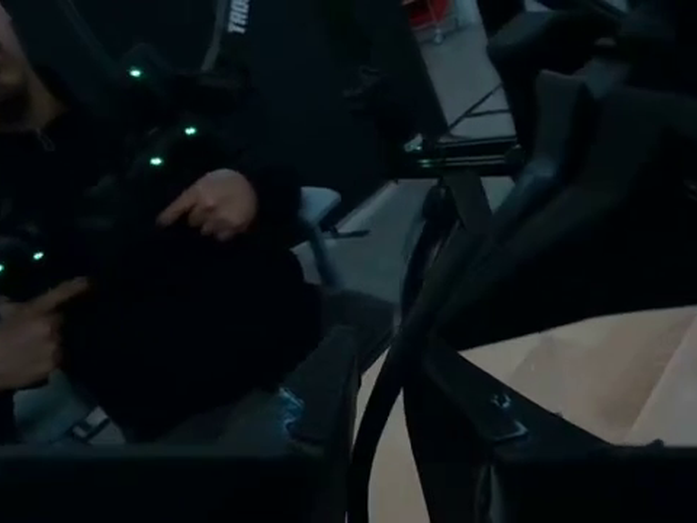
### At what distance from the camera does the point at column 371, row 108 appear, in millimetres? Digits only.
691

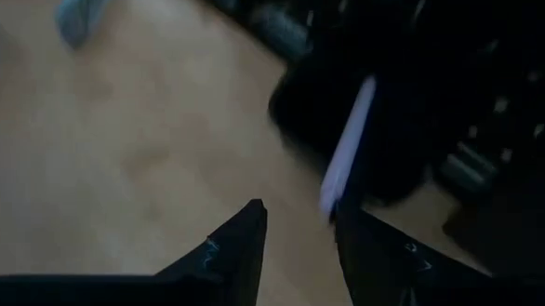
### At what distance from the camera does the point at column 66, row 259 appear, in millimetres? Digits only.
210

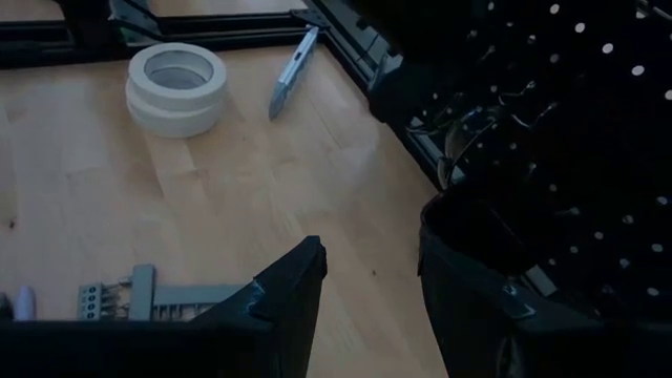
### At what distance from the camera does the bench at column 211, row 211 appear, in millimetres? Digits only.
387

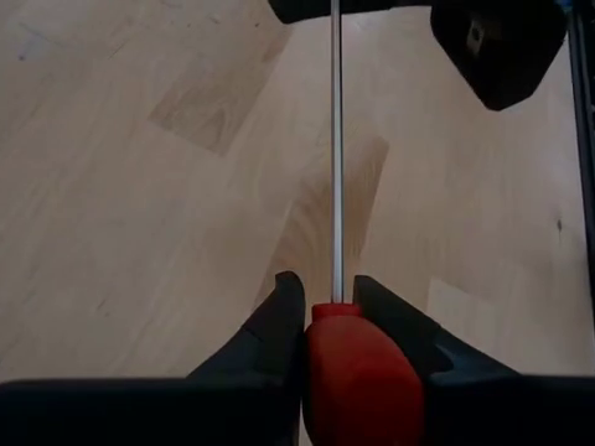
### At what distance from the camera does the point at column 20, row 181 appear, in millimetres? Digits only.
166

